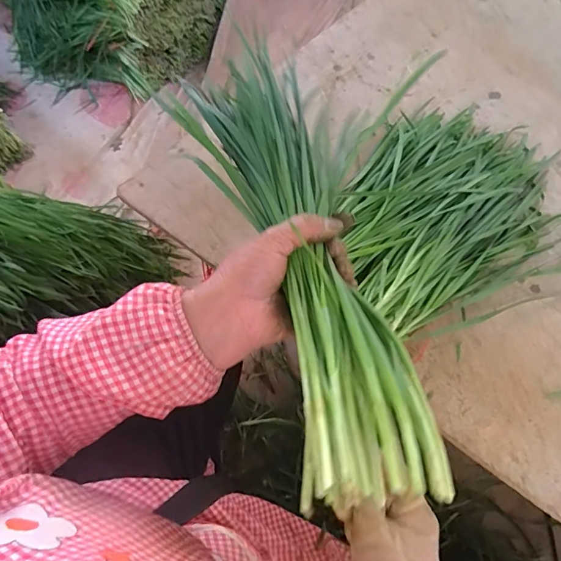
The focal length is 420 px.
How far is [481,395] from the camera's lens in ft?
1.442

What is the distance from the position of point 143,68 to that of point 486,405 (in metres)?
1.197

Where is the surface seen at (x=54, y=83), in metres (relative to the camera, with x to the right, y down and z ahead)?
(-0.661, -0.577, 1.231)

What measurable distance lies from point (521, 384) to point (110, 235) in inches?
29.80

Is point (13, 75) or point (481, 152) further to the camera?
point (13, 75)

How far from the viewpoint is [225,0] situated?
1.180 metres

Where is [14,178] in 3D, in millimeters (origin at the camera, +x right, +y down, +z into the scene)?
(-666, -255, 1053)

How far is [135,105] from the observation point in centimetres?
118.3

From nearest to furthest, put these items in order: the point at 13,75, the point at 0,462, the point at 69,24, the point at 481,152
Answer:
the point at 0,462 < the point at 481,152 < the point at 69,24 < the point at 13,75

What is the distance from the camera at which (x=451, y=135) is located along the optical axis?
587 millimetres

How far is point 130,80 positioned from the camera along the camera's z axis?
1.211 metres

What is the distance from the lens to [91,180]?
3.580 feet

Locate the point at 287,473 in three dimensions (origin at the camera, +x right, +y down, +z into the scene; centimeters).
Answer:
(1.2, 32.9, 71.7)

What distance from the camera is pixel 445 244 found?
46.0 cm

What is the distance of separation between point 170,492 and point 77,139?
105.5 cm

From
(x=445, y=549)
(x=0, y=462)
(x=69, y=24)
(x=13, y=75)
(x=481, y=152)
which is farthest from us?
(x=13, y=75)

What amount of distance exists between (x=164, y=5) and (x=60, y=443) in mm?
1122

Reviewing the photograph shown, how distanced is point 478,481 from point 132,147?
1097 mm

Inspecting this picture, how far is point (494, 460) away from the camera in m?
0.411

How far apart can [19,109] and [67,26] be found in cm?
26.2

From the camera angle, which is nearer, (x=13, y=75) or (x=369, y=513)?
(x=369, y=513)

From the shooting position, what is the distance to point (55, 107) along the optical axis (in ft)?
3.896

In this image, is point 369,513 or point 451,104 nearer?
point 369,513
